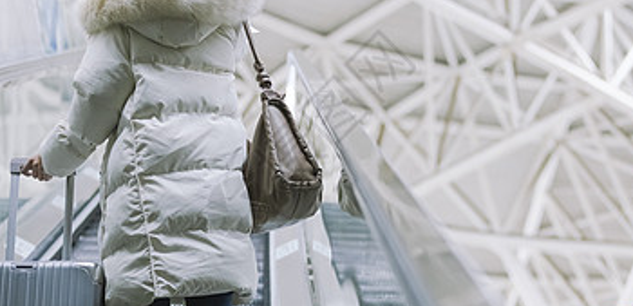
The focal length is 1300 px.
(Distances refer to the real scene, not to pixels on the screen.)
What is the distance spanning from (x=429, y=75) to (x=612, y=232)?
27.7 feet

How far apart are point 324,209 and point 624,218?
2114 centimetres

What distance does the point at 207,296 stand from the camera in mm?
3643

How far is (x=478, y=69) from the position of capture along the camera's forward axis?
2145 centimetres

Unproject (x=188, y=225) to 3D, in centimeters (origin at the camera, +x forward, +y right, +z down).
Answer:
(359, -35, 20)

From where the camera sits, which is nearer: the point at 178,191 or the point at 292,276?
the point at 178,191

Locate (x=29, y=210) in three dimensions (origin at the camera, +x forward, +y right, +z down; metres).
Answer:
(7.18, -1.58, 0.32)

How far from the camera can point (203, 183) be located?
3633 mm

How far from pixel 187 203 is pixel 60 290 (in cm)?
43

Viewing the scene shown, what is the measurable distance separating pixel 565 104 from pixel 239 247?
2045 centimetres

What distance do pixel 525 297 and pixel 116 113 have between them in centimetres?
1943

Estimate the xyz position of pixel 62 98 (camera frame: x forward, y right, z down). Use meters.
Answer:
(10.69, -2.09, -0.45)

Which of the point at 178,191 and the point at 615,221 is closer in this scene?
the point at 178,191

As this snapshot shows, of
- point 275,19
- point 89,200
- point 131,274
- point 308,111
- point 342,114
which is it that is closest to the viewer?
point 131,274

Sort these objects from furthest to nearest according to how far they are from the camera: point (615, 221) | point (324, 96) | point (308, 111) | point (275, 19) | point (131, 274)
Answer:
point (615, 221), point (275, 19), point (308, 111), point (324, 96), point (131, 274)

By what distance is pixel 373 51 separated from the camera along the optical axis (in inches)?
904

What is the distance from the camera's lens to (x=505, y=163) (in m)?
26.0

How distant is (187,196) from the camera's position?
11.8 feet

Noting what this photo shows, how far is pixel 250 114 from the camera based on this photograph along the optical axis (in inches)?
1007

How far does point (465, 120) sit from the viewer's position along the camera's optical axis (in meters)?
23.3

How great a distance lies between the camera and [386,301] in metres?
2.94

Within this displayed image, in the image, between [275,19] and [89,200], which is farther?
[275,19]

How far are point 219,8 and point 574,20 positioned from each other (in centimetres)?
1464
